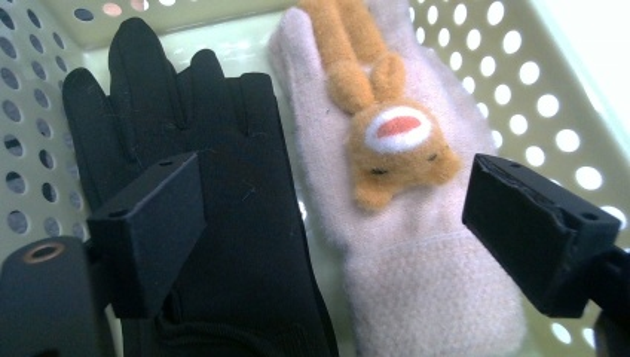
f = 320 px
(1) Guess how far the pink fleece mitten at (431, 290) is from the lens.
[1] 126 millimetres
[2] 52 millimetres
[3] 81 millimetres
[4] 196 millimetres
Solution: 1
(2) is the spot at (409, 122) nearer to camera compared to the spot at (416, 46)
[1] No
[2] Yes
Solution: 2
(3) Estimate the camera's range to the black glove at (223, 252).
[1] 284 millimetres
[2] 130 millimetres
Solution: 2
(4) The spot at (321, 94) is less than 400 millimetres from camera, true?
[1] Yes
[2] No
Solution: 1
